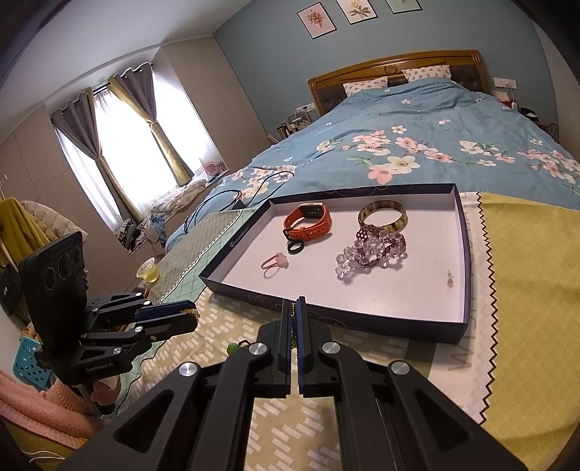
larger camera distance the dark blue tray at x=326, y=315 or the spot at x=257, y=162: the spot at x=257, y=162
more remote of the spot at x=373, y=98 and the spot at x=469, y=167: the spot at x=373, y=98
greater camera distance (the spot at x=234, y=315, the spot at x=181, y=228): the spot at x=181, y=228
